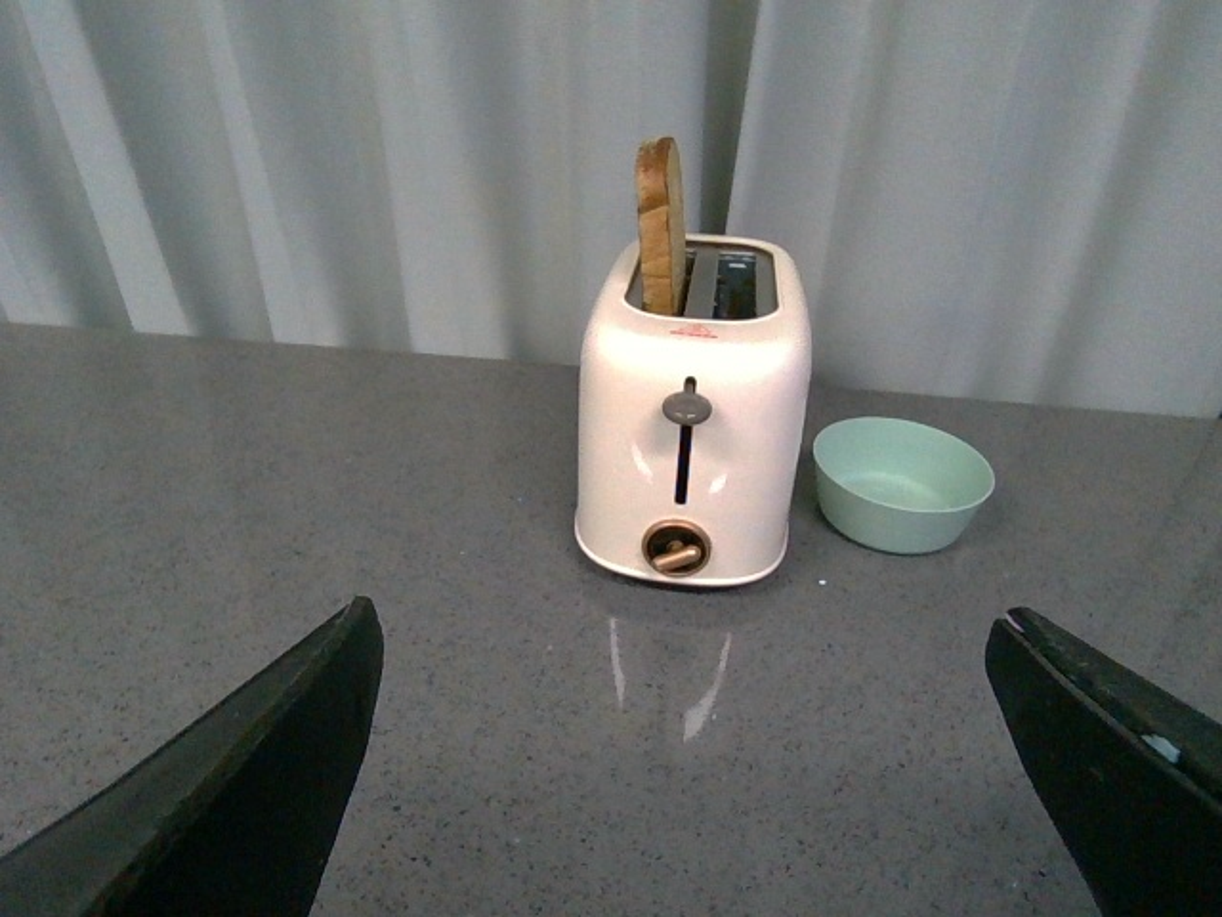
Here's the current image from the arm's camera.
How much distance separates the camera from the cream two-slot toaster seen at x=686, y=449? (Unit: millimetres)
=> 394 millimetres
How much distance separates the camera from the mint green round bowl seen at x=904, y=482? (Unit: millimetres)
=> 564 millimetres
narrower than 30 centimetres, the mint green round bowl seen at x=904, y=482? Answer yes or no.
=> yes
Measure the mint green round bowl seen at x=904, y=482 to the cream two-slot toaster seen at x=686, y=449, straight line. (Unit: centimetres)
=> 24.8 centimetres
